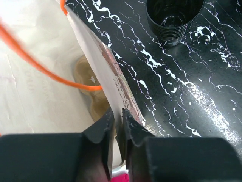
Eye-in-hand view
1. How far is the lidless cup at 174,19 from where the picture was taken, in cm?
Approximately 31.6 centimetres.
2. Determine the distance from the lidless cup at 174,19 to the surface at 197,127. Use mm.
About 250 millimetres apart.
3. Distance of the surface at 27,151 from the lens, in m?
Looks like 0.032 metres.
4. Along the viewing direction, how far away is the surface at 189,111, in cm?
Maybe 34.9 centimetres.
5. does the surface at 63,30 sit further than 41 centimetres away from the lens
No.
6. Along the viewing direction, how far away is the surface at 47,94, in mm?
I'd say 264 millimetres.
